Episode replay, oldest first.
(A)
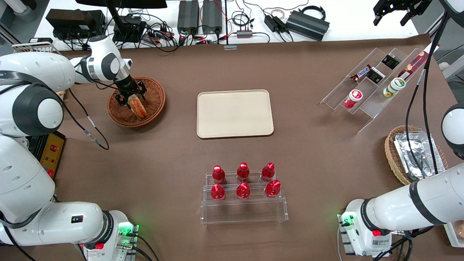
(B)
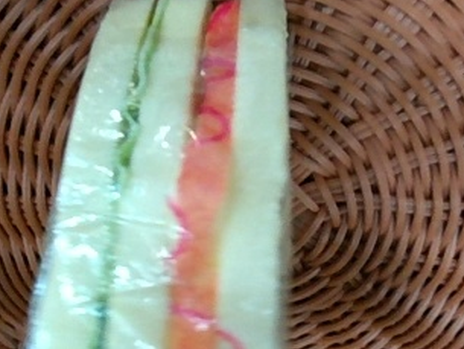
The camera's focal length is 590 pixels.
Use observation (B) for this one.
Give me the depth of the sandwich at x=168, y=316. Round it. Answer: Close to 12 cm.
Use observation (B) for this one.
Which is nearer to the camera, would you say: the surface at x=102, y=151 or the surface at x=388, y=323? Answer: The surface at x=102, y=151 is nearer.
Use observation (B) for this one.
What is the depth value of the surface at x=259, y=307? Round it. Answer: Looks like 12 cm.
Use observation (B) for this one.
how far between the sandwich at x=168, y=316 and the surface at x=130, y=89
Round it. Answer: Approximately 5 cm.
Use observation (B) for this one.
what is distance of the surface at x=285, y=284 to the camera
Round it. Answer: Estimated at 12 cm.
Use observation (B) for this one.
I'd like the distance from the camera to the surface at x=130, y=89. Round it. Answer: 13 cm from the camera.
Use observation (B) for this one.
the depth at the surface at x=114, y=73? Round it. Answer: The depth is 14 cm.
